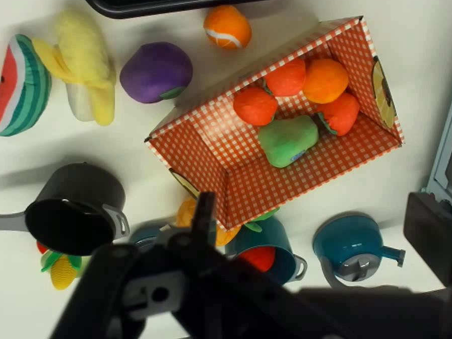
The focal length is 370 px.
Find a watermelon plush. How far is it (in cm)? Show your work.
Pixel: (18, 104)
Edge pixels: (6, 136), (35, 51)
Size in pixels = √((35 - 6)² + (136 - 51)²) = 90 px
Actual size ≈ 11.2 cm
Distance from the camera = focal length × actual size / size in pixels = 370 × 11.2 / 90 = 46.0 cm
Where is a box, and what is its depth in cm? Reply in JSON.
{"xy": [202, 141], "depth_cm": 52.7}
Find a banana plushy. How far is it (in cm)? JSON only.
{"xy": [74, 60], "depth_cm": 40.0}
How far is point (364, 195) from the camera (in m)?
0.648
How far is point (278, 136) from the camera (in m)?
0.484
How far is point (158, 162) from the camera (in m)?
0.552
